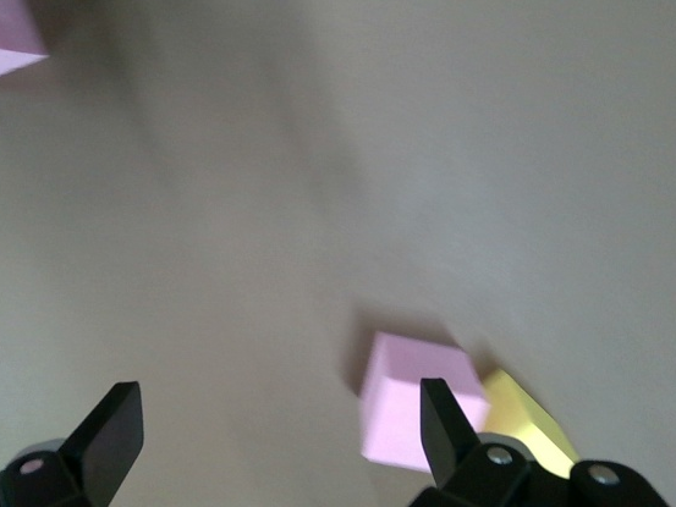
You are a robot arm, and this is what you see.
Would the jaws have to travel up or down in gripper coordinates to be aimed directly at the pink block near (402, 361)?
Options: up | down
down
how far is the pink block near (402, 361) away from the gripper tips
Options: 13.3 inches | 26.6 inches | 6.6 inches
6.6 inches
